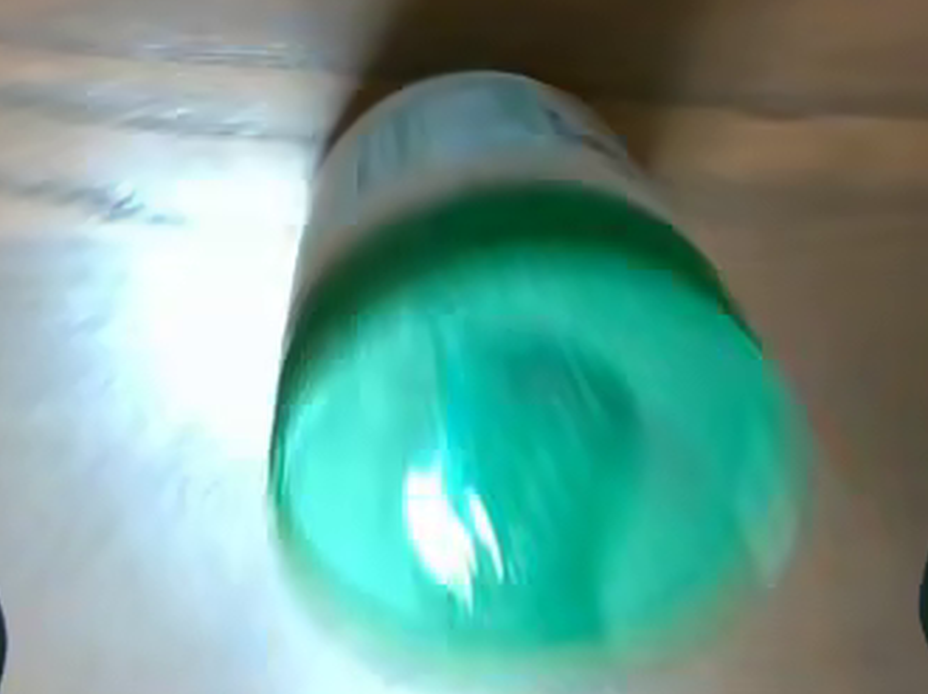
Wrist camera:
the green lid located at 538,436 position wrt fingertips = 1.2 centimetres right, 1.0 centimetres up and 1.7 centimetres forward.
